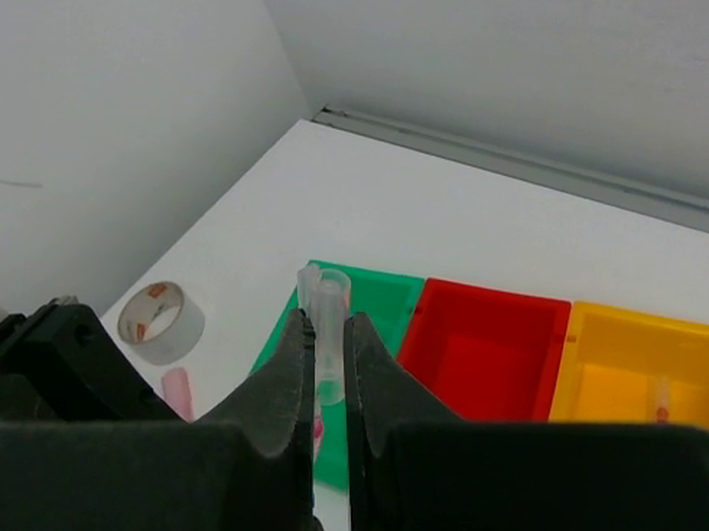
### Can you tell how far the pink stub at (178,390) is from the camera, in centimetres? Round it.
The depth is 60 centimetres.

### Quick check: how far is the pink stub at (178,390) from the red bin at (485,348), in centimetres? Round it.
Approximately 32 centimetres.

### In terms of depth, which comes first from the camera: the spot at (575,120) or the red bin at (485,348)?
The red bin at (485,348) sits closer.

### Estimate the distance from the camera to the spot at (602,247). [centimetres] Round it.
It's about 55 centimetres away.

### How far is the spot at (204,207) from where the picture was taken, in centimetres? Round it.
The camera is 88 centimetres from the spot at (204,207).

